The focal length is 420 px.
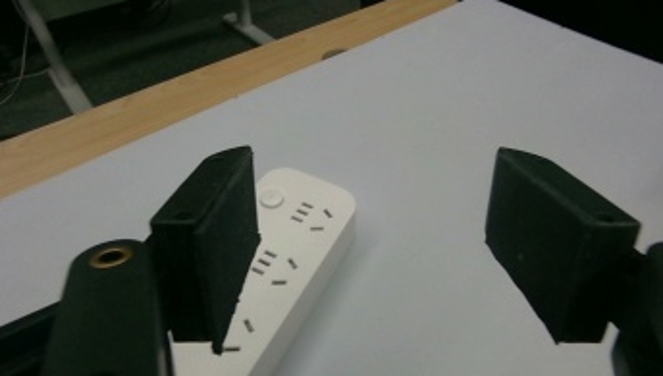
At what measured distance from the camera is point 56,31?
177.9 cm

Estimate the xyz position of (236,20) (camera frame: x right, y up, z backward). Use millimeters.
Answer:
(-418, 737, -1863)

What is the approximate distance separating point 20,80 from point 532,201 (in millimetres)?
1947

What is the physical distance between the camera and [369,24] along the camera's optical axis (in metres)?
0.552

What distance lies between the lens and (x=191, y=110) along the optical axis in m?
0.407

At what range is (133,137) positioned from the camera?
0.379 metres

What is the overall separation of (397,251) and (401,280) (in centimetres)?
2.2

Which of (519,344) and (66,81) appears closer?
(519,344)

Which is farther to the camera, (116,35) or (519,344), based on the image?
(116,35)

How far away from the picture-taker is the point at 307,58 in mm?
490

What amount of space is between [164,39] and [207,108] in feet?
5.319

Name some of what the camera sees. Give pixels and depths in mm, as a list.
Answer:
- strip (291,255): 239 mm

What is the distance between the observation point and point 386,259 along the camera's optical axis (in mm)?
275

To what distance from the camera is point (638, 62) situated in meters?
0.464

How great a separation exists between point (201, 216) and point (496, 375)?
8.20 inches

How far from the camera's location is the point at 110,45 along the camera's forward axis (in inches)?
70.10

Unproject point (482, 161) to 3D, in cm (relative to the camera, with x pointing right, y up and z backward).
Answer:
(12.6, 2.2, -34.5)

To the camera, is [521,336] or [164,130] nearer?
[521,336]
